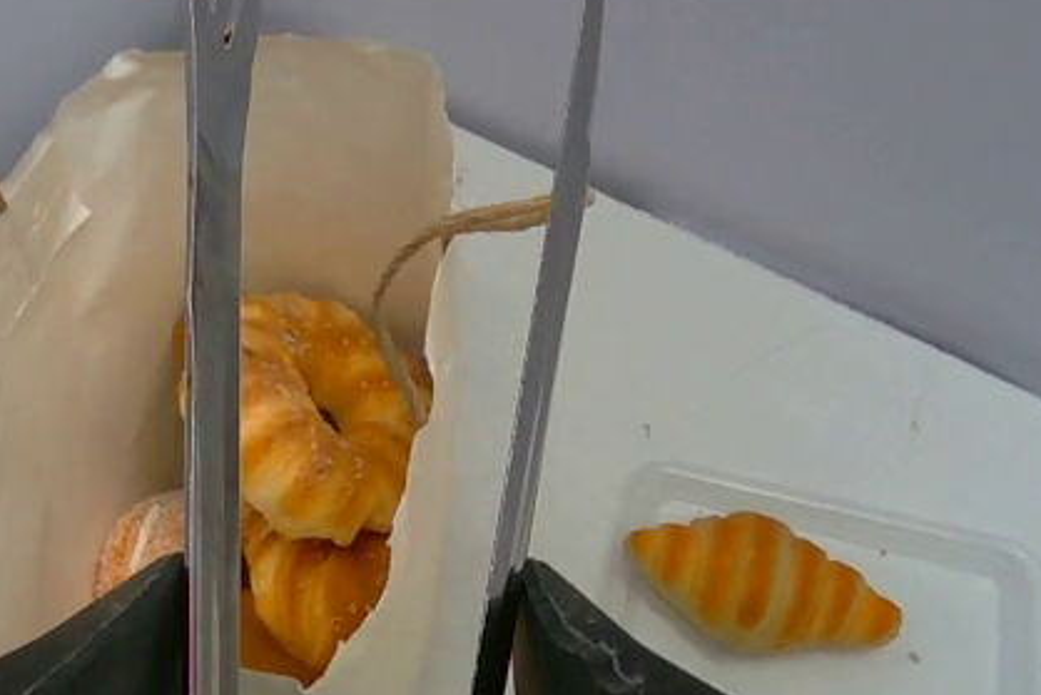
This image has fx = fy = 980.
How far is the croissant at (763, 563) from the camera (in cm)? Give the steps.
True span ≈ 7.5 cm
Opposite edges: (763, 516), (763, 651)
Span in pixels = 651 - 516 = 135 px
Depth = focal length * true span / span in pixels = 980 * 7.5 / 135 = 54.4 cm
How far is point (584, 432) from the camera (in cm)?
64.4
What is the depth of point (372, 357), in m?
0.487
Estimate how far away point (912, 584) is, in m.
0.581
